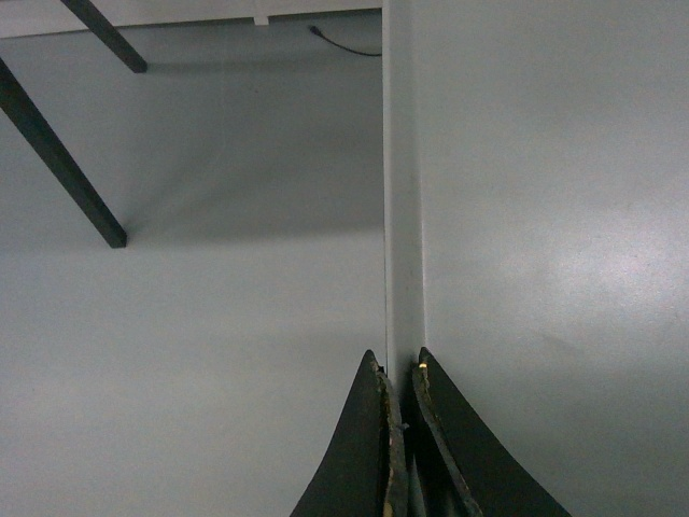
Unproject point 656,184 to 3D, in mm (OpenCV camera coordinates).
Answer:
(79, -22, 113)

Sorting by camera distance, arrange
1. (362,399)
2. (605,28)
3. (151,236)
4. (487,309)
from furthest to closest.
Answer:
(151,236)
(605,28)
(487,309)
(362,399)

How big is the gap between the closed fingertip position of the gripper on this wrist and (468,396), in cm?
2.1

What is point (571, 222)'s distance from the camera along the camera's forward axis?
11.2 cm

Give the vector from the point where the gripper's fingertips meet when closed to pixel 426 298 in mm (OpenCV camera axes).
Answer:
(10, -14, 10)

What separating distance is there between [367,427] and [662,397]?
0.239 feet

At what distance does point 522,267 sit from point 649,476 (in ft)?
0.174

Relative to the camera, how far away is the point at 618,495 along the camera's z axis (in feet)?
0.304

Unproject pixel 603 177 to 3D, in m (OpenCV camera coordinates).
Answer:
(0.066, -0.024, 0.115)

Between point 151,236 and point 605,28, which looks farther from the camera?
point 151,236

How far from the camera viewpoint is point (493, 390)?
0.103m

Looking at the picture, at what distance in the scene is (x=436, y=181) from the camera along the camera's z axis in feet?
0.398

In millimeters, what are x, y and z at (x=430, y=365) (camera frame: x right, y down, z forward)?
(15, 20, 86)

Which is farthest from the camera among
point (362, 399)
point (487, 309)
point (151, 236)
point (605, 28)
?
point (151, 236)

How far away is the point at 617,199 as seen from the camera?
11.2 cm

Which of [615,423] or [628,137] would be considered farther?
[628,137]

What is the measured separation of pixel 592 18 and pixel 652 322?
9.4 cm

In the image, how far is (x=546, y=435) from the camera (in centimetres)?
9.9

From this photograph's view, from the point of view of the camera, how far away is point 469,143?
12.4 centimetres

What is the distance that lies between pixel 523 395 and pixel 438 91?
0.090 meters

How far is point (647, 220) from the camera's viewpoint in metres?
0.110

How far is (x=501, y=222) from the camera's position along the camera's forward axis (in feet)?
0.379

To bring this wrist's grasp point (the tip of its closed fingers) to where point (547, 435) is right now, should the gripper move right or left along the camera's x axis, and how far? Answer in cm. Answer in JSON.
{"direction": "right", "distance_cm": 3.5}

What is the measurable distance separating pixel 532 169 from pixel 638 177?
0.088 feet

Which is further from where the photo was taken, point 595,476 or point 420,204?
point 420,204

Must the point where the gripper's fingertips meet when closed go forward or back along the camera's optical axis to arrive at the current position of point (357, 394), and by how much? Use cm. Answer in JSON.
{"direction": "back", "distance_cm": 2.2}

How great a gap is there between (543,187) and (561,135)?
0.018m
